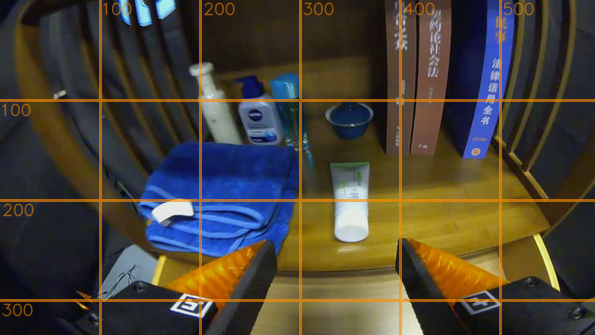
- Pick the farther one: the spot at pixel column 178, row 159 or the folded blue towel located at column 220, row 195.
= spot at pixel column 178, row 159
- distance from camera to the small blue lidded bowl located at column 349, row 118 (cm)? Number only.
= 37.1
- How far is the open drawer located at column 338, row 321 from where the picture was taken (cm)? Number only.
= 28.5
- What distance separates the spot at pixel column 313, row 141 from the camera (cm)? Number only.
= 42.2
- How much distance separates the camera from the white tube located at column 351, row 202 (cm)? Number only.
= 26.2
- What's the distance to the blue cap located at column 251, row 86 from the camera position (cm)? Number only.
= 35.9
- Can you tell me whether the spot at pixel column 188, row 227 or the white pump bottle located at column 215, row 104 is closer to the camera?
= spot at pixel column 188, row 227
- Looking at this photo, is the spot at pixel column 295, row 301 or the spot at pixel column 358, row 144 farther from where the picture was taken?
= spot at pixel column 358, row 144
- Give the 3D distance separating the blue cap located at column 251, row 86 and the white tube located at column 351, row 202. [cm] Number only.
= 24.5
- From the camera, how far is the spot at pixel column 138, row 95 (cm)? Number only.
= 28.6
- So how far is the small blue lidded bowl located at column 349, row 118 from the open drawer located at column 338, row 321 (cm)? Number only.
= 35.0
